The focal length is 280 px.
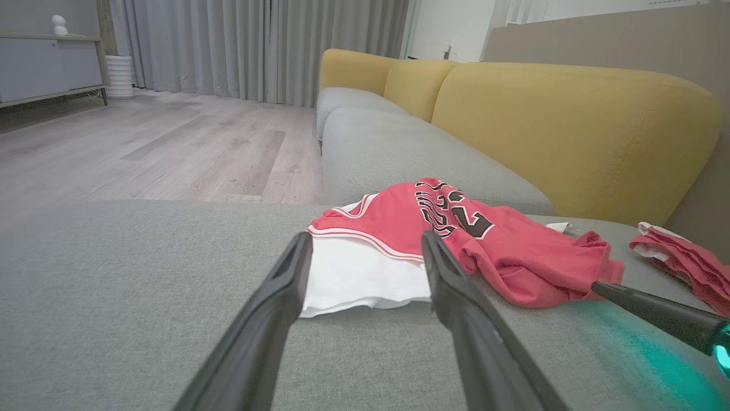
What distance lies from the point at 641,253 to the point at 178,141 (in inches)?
80.88

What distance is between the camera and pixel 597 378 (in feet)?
0.677

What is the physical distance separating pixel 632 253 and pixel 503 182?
1.114 feet

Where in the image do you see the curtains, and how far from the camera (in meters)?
(256, 45), 3.086 meters

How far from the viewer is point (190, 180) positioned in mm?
1239

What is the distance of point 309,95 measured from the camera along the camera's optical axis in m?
3.422

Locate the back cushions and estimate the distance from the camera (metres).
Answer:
(571,131), 0.734 metres

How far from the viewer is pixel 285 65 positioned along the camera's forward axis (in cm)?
323.0

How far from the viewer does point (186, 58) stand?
3018mm

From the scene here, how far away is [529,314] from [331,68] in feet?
9.137

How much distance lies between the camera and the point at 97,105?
212.1 centimetres

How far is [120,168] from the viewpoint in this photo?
48.72 inches

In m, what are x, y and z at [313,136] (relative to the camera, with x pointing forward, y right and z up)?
(2.232, -0.411, 0.661)

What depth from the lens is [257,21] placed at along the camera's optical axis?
298.2 centimetres

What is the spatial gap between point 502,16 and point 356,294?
2052 mm

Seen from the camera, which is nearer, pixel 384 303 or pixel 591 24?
pixel 384 303

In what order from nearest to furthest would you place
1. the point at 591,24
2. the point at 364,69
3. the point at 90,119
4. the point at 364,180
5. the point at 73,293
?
1. the point at 73,293
2. the point at 364,180
3. the point at 591,24
4. the point at 90,119
5. the point at 364,69

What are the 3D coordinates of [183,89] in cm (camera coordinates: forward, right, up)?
(316.1, -210.5, 149.5)

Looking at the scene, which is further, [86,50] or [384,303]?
[86,50]
